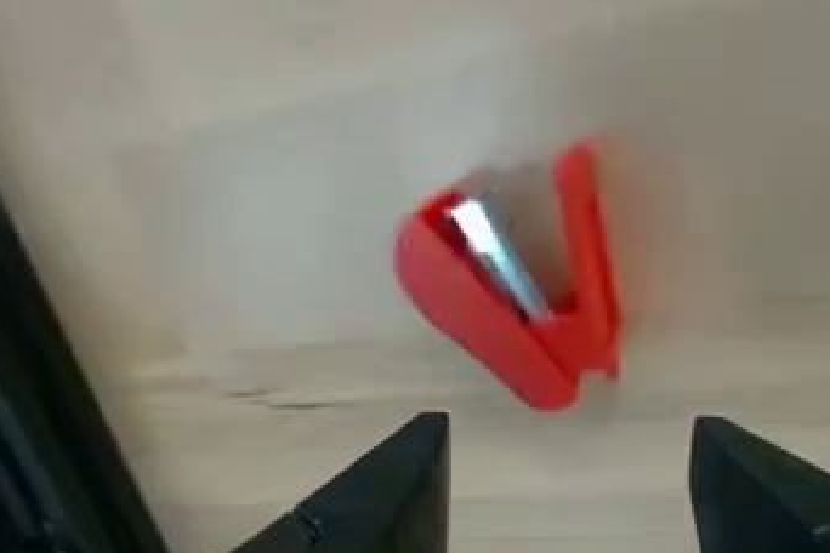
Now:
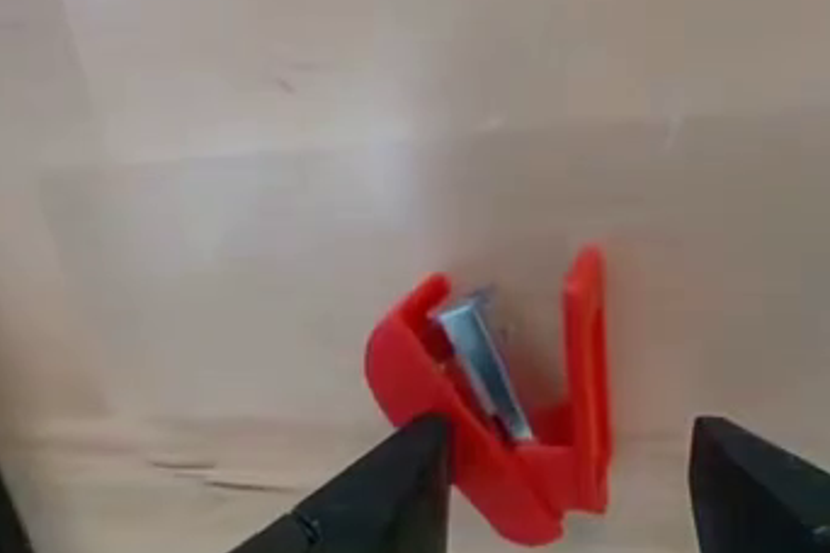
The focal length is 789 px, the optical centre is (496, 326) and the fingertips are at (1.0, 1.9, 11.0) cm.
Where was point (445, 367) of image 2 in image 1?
[463, 258]
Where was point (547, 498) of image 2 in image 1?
[563, 362]
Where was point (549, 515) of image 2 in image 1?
[567, 379]
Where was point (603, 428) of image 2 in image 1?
[609, 298]
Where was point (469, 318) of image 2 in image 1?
[475, 209]
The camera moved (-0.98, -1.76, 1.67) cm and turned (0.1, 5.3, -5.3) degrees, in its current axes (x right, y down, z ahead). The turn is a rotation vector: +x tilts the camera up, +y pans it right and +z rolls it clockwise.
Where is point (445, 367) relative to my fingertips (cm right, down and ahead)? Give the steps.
Same point in image 1: (463, 258)
Lens distortion: small
Corrected for the turn = (463, 258) rotated by (-0.1, -5.3, 5.3) degrees = (396, 253)
Parallax in y = 253 - 367 = -114 px
Pixels from centre = 253 - 326 = -73 px
Depth = (focal length * move down - pixels from centre * move ahead) / parallax = (789 * (-1.76) - (-73) * 1.67) / (-114) = (-1388.64 - (-121.91)) / (-114) = -1266.73 / (-114) = 11.1 cm
Right of the camera = (x - centre x) * depth / focal length = (445 - 496) * 11.1 / 789 = -0.7 cm
Down from the camera = (y - centre y) * depth / focal length = (367 - 326) * 11.1 / 789 = 0.6 cm
From the fingertips = (right, down, depth) - fingertips = (-0.7, 0.6, 11.1) - (1.0, 1.9, 11.0) = (-1.7, -1.3, 0.1) cm
Between the fingers? maybe
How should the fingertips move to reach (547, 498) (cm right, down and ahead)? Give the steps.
Same point in image 1: (563, 362)
Lens distortion: small
Corrected for the turn = (563, 362) rotated by (-0.1, -5.3, 5.3) degrees = (486, 366)
Parallax in y = 366 - 498 = -132 px
Pixels from centre = 366 - 326 = 40 px
Depth = (focal length * move down - pixels from centre * move ahead) / parallax = (789 * (-1.76) - 40 * 1.67) / (-132) = (-1388.64 - 66.8) / (-132) = -1455.44 / (-132) = 11.0 cm
Right of the camera = (x - centre x) * depth / focal length = (547 - 496) * 11.0 / 789 = 0.7 cm
Down from the camera = (y - centre y) * depth / focal length = (498 - 326) * 11.0 / 789 = 2.4 cm
From the fingertips = (right, down, depth) - fingertips = (0.7, 2.4, 11.0) - (1.0, 1.9, 11.0) = (-0.3, 0.5, 0.0) cm
Between the fingers? yes
